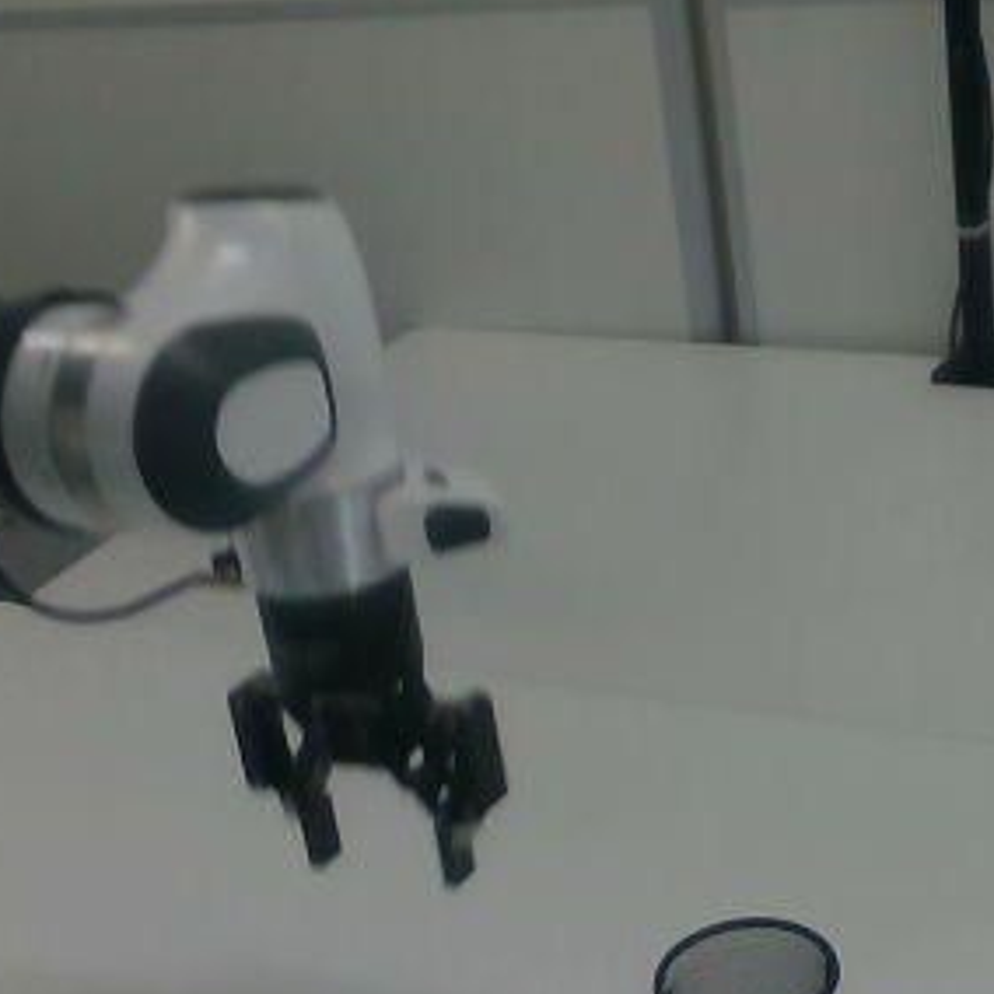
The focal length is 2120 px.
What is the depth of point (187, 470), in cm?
86.2
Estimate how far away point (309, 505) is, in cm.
95.7
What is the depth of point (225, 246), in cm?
89.3
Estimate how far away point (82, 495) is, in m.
0.88
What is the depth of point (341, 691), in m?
1.01
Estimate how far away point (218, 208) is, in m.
0.90
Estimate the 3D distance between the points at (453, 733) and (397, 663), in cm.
4.3
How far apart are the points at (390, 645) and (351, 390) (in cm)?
12.5
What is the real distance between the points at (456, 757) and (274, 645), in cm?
10.1
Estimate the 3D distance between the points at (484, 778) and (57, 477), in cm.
26.4
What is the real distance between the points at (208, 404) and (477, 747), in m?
0.24
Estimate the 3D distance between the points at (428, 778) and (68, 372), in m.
0.27
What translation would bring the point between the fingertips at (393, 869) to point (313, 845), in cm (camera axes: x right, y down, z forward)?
-4.2, -1.3, 0.2
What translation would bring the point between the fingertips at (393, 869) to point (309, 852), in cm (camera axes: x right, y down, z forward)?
-4.4, -0.9, 0.5
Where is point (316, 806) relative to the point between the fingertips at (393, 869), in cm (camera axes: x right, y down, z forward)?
-4.0, -3.3, -0.1
